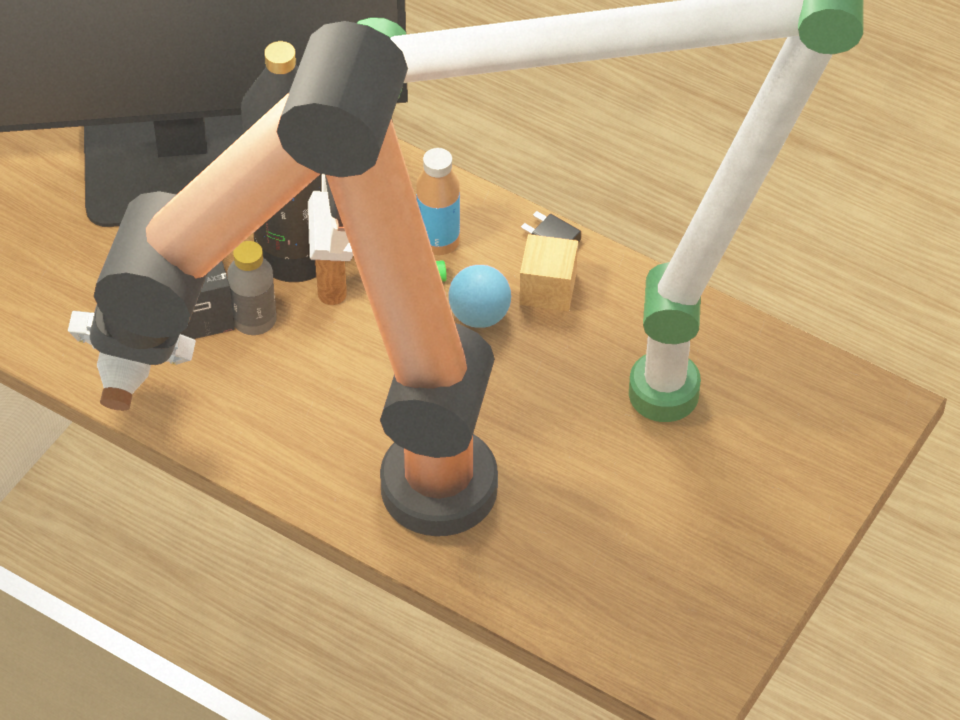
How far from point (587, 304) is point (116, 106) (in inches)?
21.88

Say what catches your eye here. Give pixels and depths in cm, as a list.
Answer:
- monitor (150, 80): 290.3 cm

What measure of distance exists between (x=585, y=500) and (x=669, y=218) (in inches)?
50.59

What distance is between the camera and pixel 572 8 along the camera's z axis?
4.23 metres

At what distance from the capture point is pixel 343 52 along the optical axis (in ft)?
7.51

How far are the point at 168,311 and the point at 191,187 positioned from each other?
0.12 metres

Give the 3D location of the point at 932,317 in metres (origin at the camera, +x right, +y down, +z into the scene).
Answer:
(0.648, -0.061, 3.857)

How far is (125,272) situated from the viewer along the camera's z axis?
7.877 ft

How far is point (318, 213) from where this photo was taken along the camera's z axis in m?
2.64

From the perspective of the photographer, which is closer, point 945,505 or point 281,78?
point 281,78

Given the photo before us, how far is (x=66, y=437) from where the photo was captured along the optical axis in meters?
3.72

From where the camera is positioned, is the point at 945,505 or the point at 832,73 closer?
the point at 945,505

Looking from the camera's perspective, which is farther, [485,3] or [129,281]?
[485,3]

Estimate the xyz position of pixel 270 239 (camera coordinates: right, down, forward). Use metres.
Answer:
(-0.223, -0.128, 2.870)

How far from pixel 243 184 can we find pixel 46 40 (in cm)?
57.9

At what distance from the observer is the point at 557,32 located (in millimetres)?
2416

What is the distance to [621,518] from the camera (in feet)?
8.96

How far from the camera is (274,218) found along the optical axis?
2.84 metres
